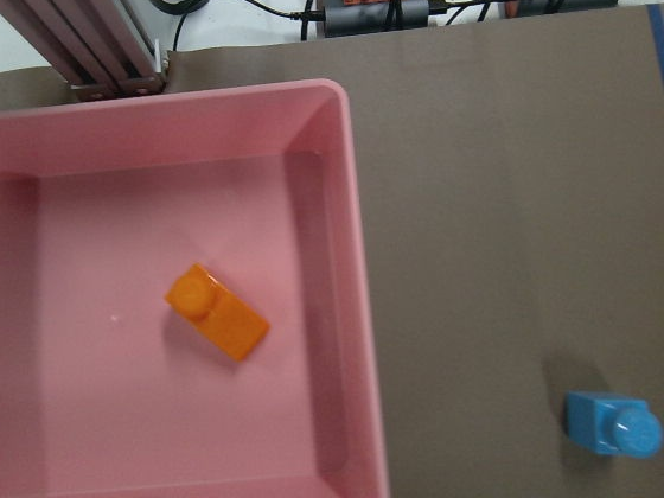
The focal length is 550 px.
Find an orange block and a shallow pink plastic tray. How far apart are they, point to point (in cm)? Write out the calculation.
Orange block: at (198, 297), depth: about 32.7 cm
Shallow pink plastic tray: at (59, 382), depth: about 37.5 cm
Gap across the image: about 12.2 cm
Depth gap = 37.5 - 32.7 = 4.8 cm
Distance = sqrt(gap across the image^2 + depth gap^2) = sqrt(12.2^2 + 4.8^2) = 13.1 cm
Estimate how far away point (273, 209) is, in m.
0.39
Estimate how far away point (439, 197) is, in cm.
39.2
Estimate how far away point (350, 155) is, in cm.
29.4
